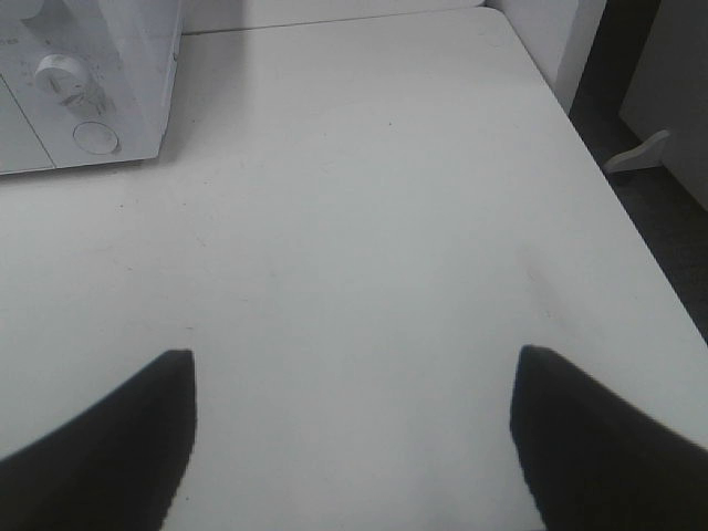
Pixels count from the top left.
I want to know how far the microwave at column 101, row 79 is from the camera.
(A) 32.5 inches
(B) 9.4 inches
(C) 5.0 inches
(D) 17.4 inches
D
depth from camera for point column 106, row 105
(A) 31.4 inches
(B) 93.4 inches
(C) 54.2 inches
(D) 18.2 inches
D
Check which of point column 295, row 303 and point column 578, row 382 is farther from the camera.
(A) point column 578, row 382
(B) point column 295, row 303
B
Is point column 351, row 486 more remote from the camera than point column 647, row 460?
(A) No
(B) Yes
B
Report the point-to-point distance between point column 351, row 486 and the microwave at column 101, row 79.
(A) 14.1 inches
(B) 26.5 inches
A
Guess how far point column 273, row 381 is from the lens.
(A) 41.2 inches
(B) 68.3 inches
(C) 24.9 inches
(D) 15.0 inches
D
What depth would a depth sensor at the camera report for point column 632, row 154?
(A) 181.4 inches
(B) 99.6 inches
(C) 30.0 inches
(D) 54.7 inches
D
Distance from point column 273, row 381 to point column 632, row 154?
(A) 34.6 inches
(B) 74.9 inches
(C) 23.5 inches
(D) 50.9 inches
D
